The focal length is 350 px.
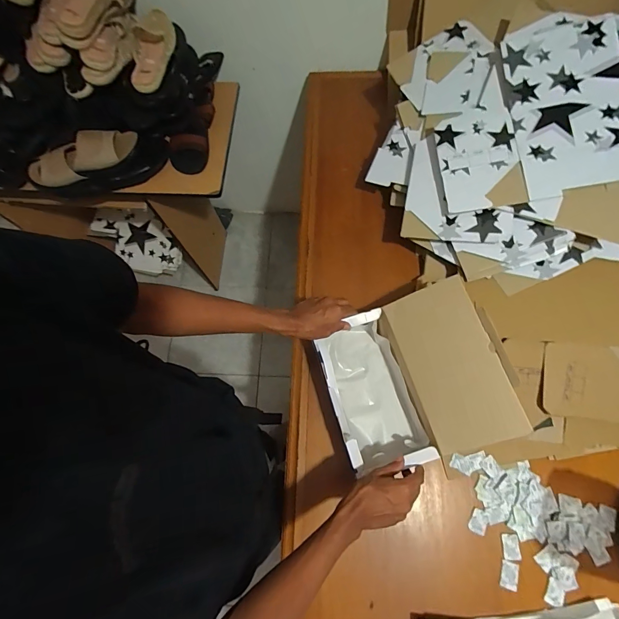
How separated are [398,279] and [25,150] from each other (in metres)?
0.965

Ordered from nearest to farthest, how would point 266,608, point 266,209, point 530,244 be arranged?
point 266,608, point 530,244, point 266,209

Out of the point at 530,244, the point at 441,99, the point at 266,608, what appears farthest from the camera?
the point at 441,99

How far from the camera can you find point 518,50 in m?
0.685

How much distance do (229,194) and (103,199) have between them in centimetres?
73.2

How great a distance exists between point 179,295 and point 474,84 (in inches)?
28.64

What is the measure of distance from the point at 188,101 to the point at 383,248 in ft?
2.076

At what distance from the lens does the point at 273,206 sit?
166.3 cm

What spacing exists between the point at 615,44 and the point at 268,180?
1177 mm

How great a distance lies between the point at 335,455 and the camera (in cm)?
68.6

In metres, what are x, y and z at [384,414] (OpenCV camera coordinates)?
(0.150, 0.210, 0.709)

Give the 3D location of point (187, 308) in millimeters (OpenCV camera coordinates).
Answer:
(-169, -2, 490)

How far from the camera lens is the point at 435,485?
0.663 meters

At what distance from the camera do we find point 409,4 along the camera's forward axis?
86.1cm

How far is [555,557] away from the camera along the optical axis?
2.015ft

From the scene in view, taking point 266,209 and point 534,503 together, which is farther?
point 266,209

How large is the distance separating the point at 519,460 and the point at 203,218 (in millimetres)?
1195

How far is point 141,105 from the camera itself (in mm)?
808

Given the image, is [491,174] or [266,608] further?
[491,174]

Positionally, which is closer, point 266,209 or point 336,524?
point 336,524

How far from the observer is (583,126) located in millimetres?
660

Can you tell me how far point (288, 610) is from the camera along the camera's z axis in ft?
1.332

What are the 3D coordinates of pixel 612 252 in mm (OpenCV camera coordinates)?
(581, -110, 679)
